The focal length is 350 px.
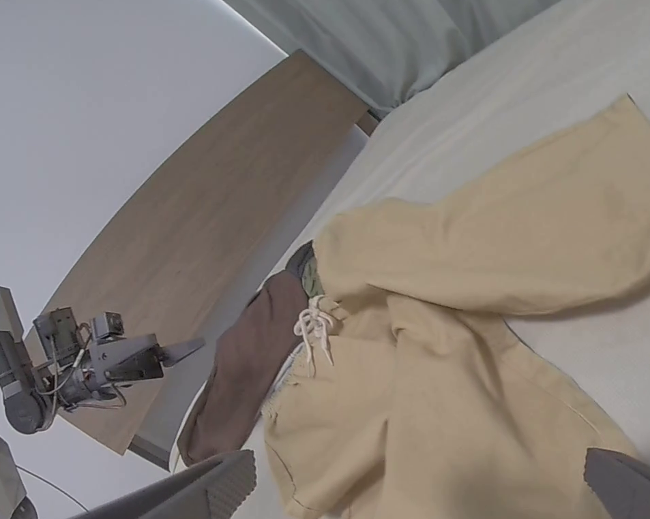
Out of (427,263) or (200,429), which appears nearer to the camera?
(427,263)

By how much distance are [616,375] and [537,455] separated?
58 mm

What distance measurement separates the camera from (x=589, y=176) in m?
0.22

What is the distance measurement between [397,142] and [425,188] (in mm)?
440

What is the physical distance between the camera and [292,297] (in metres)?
0.61

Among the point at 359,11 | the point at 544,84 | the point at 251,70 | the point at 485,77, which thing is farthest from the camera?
the point at 251,70

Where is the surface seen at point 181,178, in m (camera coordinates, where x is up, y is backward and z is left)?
(0.249, -1.105, 0.455)

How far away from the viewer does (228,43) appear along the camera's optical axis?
4.469 feet

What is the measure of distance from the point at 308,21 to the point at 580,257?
146.9 centimetres

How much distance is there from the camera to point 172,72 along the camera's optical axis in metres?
1.26

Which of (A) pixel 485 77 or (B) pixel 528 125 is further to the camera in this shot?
(A) pixel 485 77

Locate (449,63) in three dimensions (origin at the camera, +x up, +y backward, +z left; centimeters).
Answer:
(69.3, -109.0, -40.0)

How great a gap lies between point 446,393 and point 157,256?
3.337ft

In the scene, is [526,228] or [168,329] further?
[168,329]

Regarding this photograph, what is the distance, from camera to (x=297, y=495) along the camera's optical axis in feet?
0.80

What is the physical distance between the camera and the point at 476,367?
19.2 centimetres

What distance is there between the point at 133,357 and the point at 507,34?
1.22 m

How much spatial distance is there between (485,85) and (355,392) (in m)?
0.67

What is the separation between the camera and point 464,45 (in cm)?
101.9

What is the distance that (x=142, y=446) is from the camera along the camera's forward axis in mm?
908

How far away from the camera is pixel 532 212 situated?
9.82 inches

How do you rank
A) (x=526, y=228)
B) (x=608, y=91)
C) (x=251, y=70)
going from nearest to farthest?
(x=526, y=228)
(x=608, y=91)
(x=251, y=70)

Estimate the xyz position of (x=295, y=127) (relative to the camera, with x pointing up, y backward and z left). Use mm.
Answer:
(486, -1298, 120)
